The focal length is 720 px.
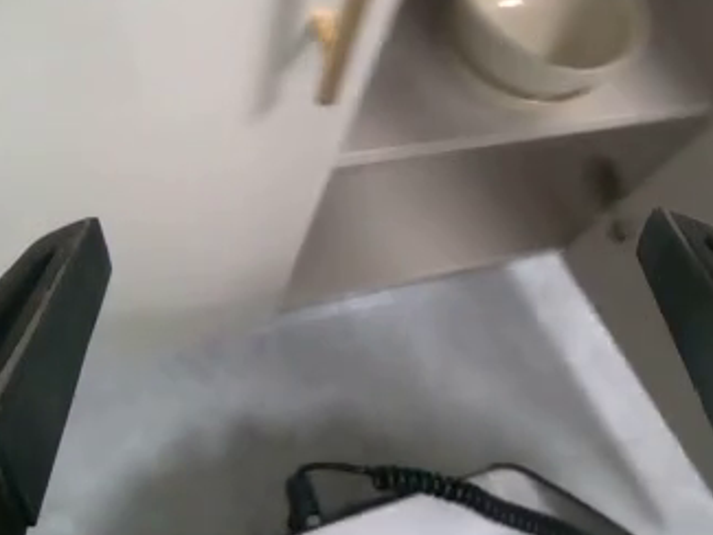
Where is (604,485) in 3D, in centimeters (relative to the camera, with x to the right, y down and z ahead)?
(31.3, 27.7, 91.8)

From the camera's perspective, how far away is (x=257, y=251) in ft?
1.934

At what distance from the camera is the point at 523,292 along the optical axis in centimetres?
97.3

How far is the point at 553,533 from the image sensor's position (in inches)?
23.97

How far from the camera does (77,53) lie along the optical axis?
32.5cm

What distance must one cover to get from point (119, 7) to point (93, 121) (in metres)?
0.084

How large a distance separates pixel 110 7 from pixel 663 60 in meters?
0.421

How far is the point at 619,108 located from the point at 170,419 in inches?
21.94

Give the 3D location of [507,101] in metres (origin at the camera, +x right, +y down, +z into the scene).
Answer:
(0.102, -0.113, 0.492)

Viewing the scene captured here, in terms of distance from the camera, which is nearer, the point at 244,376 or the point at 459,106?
the point at 459,106

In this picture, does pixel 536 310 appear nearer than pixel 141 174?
No

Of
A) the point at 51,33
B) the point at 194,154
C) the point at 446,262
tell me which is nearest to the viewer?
the point at 51,33

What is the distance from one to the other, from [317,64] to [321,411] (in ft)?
1.762

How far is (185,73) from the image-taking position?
1.185 ft

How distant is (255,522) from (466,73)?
537mm

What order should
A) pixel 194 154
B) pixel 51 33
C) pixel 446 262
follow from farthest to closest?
pixel 446 262 > pixel 194 154 > pixel 51 33

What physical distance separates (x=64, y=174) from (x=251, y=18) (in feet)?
0.503

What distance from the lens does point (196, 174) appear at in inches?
17.83

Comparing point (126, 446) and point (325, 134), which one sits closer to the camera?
point (325, 134)

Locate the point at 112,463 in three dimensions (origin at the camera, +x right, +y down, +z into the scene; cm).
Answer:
(-26.3, 21.1, 75.7)

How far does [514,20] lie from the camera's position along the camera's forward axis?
527mm

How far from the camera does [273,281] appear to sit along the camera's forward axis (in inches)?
26.13

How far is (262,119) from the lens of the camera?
0.420 m
